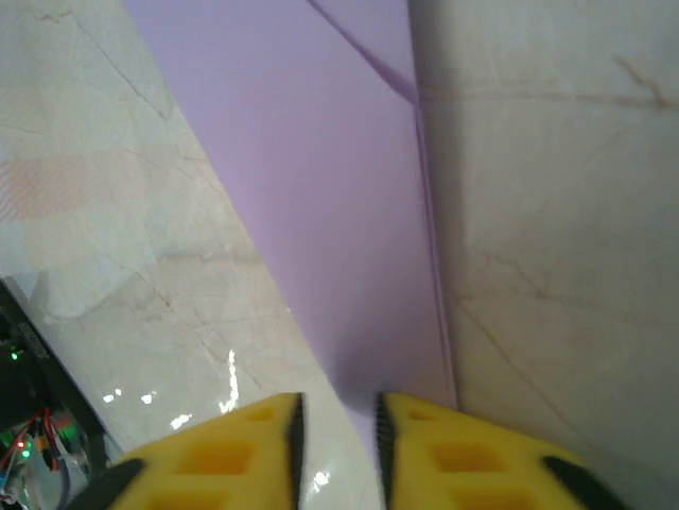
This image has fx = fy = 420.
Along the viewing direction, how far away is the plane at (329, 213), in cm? 8.6 centimetres
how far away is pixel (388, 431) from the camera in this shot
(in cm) 7.8 centimetres
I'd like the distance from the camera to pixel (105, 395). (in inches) 9.8 inches
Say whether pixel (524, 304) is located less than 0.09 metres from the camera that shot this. yes
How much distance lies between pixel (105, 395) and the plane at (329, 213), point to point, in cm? 23.3 centimetres
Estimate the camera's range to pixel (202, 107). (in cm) 10.5 centimetres
